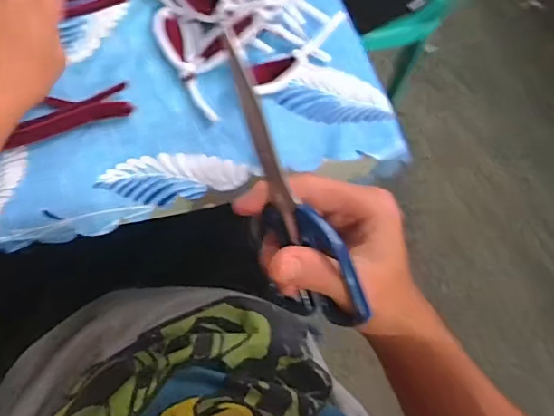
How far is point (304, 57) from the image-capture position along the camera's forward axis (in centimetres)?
44.4

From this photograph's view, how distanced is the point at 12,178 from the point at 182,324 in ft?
0.750

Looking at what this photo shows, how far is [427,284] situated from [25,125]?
1016 mm

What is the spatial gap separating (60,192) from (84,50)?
140 millimetres

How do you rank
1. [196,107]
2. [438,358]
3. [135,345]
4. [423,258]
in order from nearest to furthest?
[438,358] < [196,107] < [135,345] < [423,258]

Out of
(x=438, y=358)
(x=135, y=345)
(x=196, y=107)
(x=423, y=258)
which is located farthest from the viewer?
(x=423, y=258)

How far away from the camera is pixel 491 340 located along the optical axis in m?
1.162

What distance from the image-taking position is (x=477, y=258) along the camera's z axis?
1.183 m

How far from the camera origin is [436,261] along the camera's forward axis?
3.974 feet

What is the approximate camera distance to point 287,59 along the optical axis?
0.442 m

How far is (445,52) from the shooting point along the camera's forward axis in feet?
4.491

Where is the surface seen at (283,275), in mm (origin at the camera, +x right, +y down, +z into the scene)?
(1, 35, 280)

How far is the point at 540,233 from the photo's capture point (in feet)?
4.091

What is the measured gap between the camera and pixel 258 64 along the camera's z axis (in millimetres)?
435

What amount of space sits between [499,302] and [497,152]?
0.348 meters

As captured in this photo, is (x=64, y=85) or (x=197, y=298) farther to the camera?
(x=197, y=298)

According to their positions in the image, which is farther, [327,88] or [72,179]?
[327,88]

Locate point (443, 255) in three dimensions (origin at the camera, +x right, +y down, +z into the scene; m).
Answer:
(0.343, 0.094, 1.204)

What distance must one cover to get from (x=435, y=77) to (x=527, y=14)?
18.36 inches

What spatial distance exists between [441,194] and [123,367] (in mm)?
891

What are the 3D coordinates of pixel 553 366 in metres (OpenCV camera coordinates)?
(0.523, 0.302, 1.156)

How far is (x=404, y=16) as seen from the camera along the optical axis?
0.887 meters

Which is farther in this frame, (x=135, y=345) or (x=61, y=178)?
(x=135, y=345)
